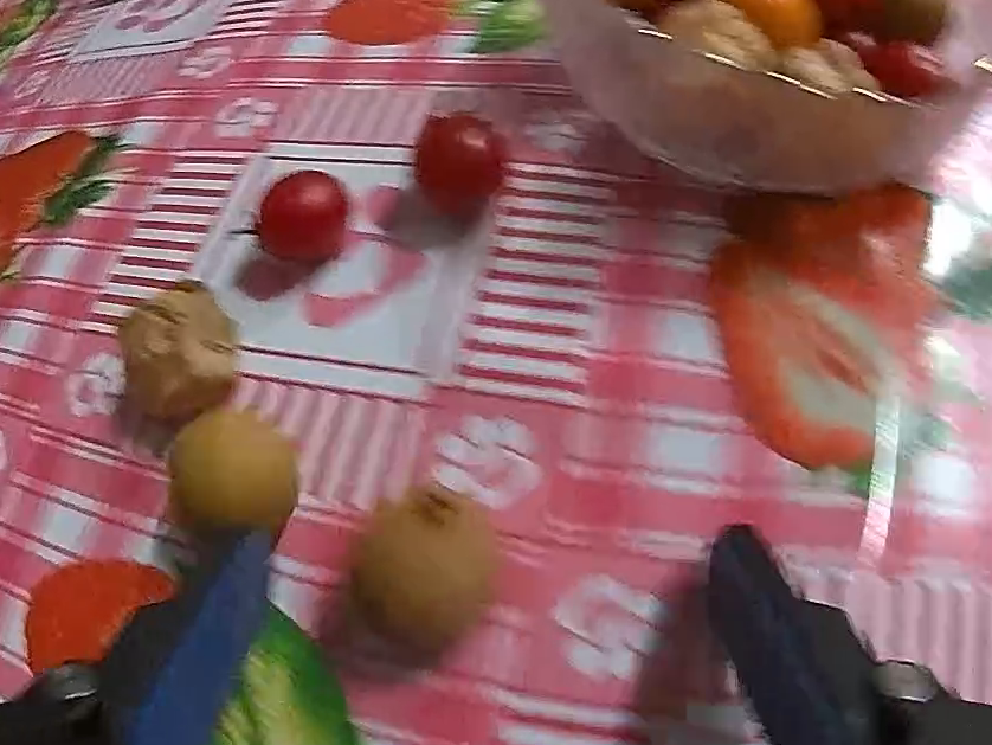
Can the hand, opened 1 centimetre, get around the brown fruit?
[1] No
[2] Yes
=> 1
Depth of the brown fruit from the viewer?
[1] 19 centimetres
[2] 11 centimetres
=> 2
